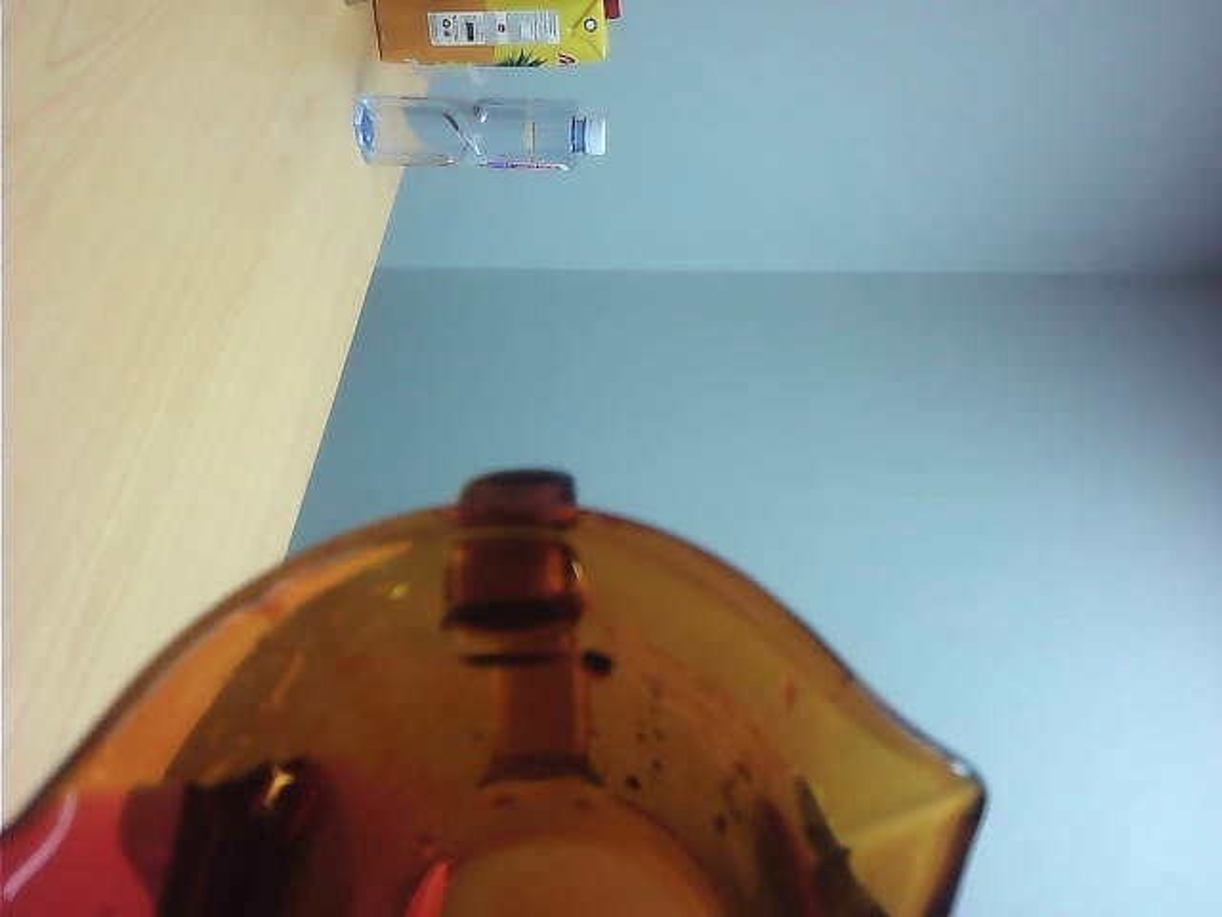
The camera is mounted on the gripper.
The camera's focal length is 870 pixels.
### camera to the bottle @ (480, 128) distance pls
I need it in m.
The bottle @ (480, 128) sits about 0.816 meters away.

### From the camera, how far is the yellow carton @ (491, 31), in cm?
The camera is 84.9 centimeters from the yellow carton @ (491, 31).

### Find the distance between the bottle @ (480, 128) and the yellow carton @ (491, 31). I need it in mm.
roughly 112 millimeters

